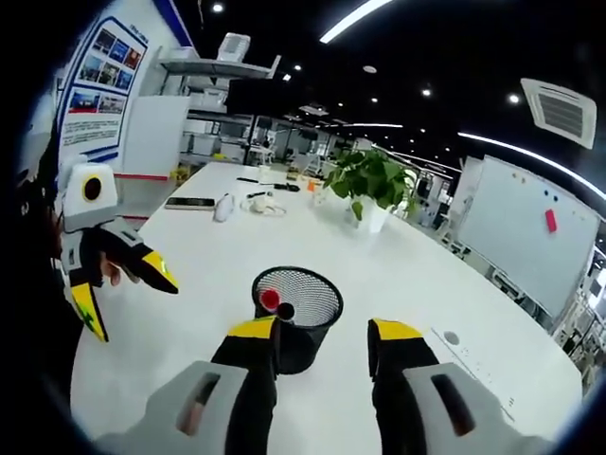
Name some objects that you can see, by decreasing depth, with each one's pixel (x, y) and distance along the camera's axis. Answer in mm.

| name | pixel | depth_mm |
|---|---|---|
| metal shelf | [185, 157] | 1795 |
| white cable | [260, 205] | 637 |
| green potted plant | [375, 184] | 606 |
| white computer mouse | [224, 207] | 503 |
| black smartphone | [172, 203] | 476 |
| black mesh pen holder | [307, 304] | 216 |
| red marker | [270, 299] | 144 |

